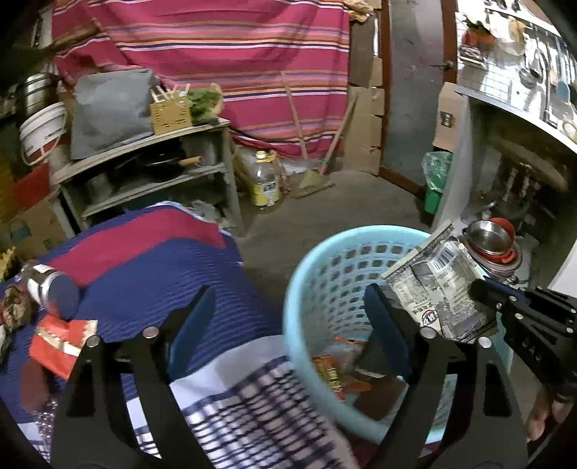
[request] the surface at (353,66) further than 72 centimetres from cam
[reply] yep
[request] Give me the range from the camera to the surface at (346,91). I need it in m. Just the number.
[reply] 1.358
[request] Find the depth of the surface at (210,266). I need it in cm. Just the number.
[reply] 23.3
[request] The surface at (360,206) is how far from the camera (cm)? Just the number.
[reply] 129.3
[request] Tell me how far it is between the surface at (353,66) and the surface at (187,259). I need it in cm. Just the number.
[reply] 171.9
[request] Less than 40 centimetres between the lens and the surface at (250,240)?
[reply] nope
